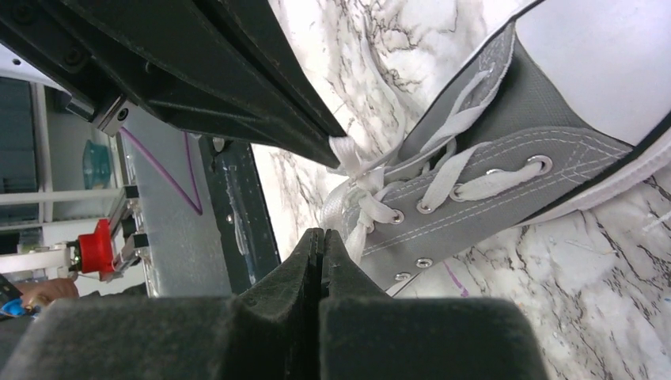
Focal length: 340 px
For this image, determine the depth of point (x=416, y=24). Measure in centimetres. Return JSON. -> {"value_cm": 22.1}
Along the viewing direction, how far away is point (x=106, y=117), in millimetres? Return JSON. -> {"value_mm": 132}
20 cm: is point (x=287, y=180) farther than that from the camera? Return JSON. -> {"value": true}
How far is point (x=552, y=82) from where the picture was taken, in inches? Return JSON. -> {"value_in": 5.0}
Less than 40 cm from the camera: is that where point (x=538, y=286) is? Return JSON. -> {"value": true}
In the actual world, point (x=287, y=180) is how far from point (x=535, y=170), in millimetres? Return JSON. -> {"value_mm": 243}
